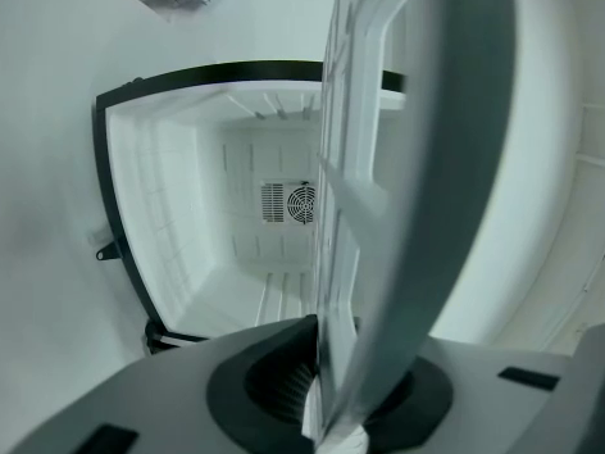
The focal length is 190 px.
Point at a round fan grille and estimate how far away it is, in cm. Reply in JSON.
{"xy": [300, 201], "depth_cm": 41.8}
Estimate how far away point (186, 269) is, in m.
0.342
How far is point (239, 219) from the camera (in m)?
0.428
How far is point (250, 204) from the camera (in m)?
0.417
